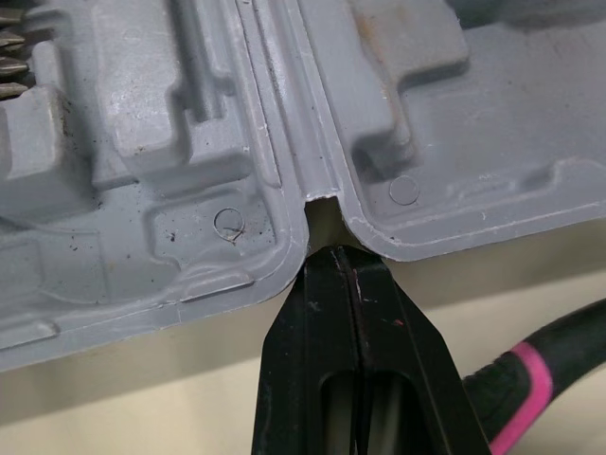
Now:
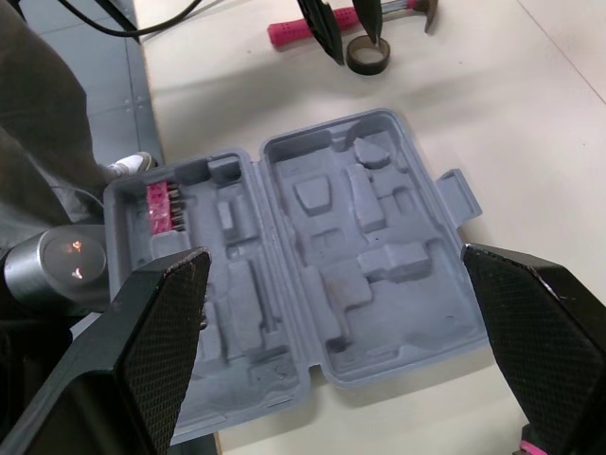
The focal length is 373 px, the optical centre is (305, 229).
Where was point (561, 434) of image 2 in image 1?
on the gripper
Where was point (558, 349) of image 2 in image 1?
on the gripper
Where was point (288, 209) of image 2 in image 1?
out of view
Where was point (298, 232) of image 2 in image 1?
out of view
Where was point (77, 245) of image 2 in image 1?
out of view
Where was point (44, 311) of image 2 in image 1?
out of view
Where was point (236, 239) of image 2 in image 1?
out of view
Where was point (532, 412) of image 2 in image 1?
on the gripper
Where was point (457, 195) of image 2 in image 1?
out of view
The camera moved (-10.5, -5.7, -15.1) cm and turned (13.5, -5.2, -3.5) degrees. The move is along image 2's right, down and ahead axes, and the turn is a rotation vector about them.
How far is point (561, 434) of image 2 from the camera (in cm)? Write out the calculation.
Same point in image 1: it moves with the camera, so can't triangulate
Depth by eye ~ 6.5 cm
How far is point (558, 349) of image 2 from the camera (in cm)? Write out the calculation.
Same point in image 1: it moves with the camera, so can't triangulate
Depth by eye ~ 6.5 cm
